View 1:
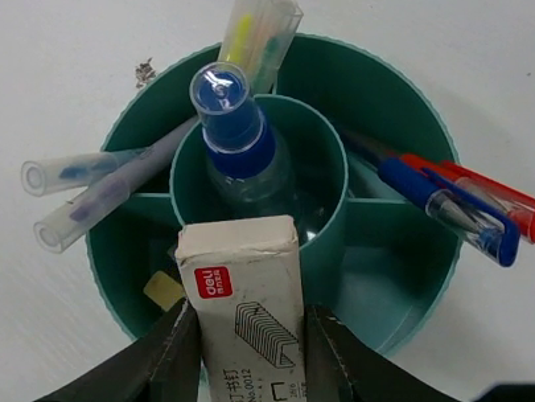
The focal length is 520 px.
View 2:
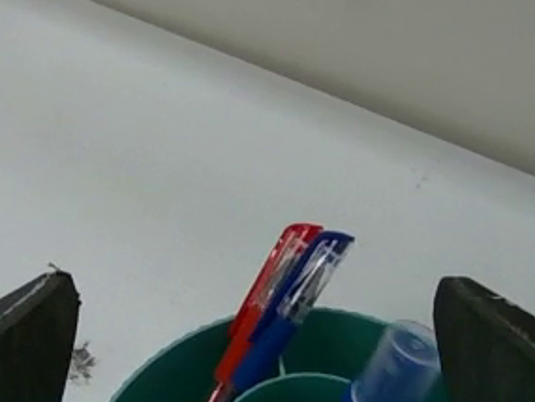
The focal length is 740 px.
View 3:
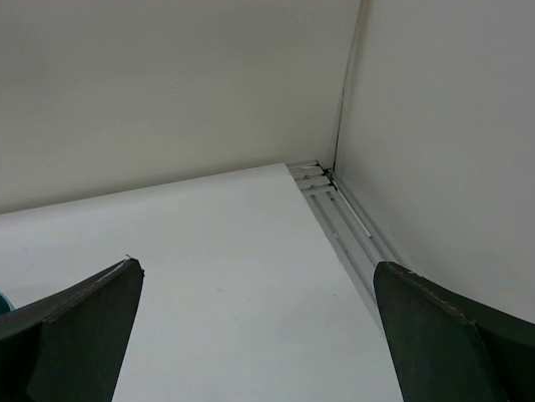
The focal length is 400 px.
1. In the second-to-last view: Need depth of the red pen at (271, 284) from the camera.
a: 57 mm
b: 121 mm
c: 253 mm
c
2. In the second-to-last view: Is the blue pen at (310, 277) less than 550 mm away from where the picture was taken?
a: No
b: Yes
b
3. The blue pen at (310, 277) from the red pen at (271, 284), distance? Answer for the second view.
14 mm.
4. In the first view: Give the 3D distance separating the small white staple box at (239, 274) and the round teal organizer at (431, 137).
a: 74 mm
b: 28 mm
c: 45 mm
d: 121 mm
d
